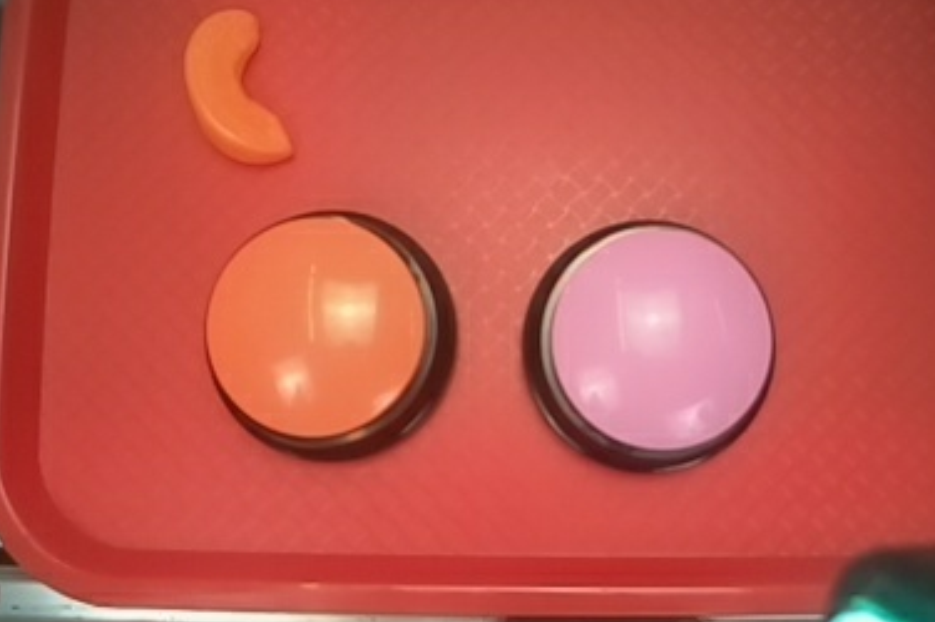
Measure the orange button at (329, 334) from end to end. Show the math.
Physical size ≈ 8.0 cm
Edges: (207, 334), (451, 334)
Apparent size = 451 − 207 = 244 px
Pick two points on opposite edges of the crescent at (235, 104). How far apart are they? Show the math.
Physical size ≈ 5.7 cm
Edges: (211, 16), (252, 164)
Apparent size = √((252 − 211)² + (164 − 16)²) = 154 px
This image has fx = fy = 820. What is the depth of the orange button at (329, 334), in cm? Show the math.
Distance = focal length × physical size ÷ apparent size = 820 × 8.0 ÷ 244 = 26.9 cm
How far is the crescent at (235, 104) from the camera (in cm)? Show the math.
Distance = focal length × physical size ÷ apparent size = 820 × 5.7 ÷ 154 = 30.4 cm
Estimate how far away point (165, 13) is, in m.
0.304
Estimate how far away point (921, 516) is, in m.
0.297
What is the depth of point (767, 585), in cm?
28.3
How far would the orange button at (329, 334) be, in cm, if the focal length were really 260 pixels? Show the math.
Distance = focal length × physical size ÷ apparent size = 260 × 8.0 ÷ 244 = 8.5 cm
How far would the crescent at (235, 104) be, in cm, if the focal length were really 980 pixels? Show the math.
Distance = focal length × physical size ÷ apparent size = 980 × 5.7 ÷ 154 = 36.3 cm
